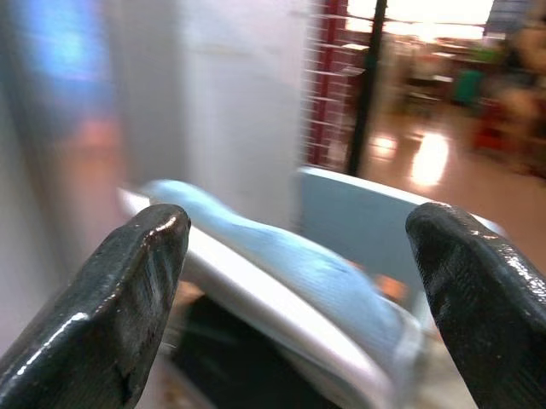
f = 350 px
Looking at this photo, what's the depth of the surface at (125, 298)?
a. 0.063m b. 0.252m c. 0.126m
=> a
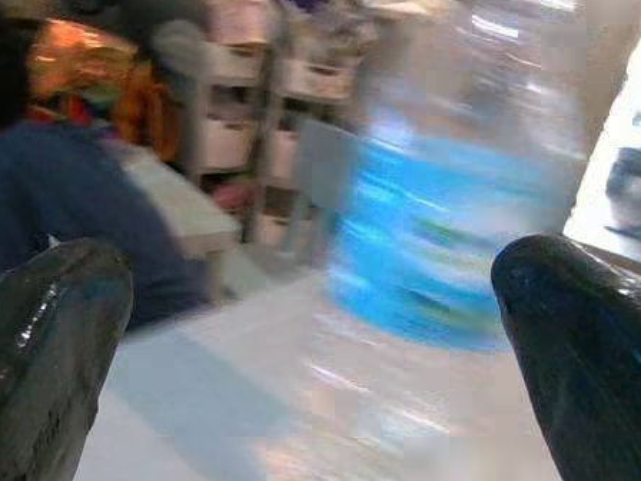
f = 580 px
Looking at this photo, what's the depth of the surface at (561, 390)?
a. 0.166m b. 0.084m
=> b
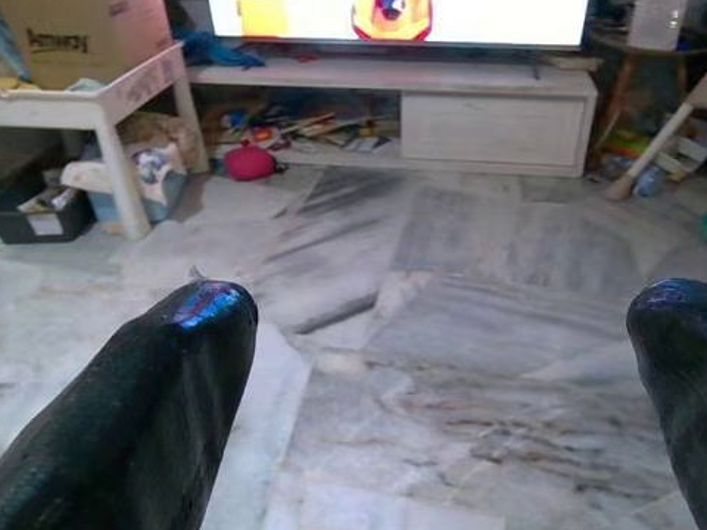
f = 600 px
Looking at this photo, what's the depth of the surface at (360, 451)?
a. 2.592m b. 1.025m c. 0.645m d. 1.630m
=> b
